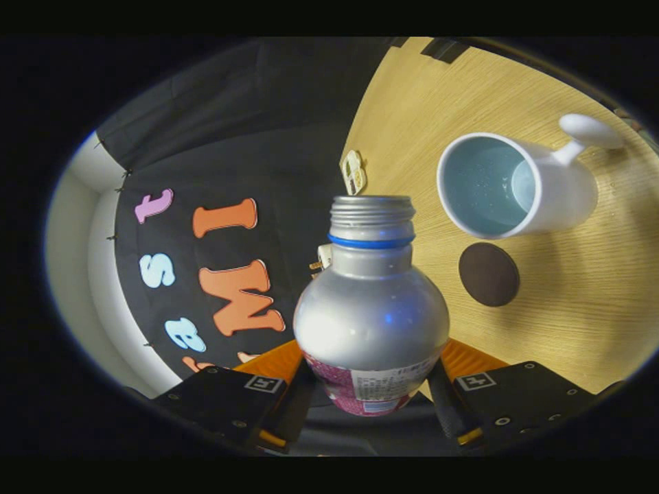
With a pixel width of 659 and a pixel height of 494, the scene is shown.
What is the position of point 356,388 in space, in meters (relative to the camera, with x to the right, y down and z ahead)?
(0.009, 0.072, 0.081)

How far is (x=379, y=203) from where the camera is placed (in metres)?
0.074

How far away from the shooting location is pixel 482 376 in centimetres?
5.9

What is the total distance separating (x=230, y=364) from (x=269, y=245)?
535 mm

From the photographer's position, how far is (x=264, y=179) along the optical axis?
664 millimetres

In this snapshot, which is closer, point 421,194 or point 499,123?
point 499,123

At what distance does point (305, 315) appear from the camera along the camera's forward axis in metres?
0.087

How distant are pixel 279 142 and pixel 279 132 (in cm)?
4.8

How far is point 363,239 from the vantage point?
75 mm

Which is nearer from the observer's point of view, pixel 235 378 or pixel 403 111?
pixel 235 378

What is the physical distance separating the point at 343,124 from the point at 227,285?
0.697 meters

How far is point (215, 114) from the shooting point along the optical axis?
546 mm

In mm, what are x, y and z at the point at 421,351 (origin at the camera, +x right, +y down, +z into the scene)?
(34, 46, 71)

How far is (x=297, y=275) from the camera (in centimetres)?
69.0

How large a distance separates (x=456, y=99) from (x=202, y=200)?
73.2 cm

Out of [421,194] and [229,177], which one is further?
[229,177]

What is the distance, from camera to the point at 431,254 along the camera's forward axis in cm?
26.0

